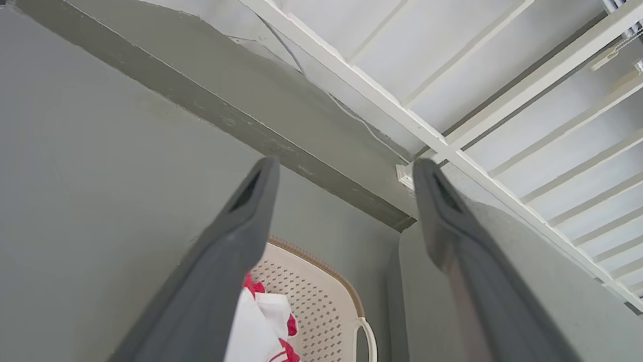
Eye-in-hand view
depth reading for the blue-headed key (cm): not in frame
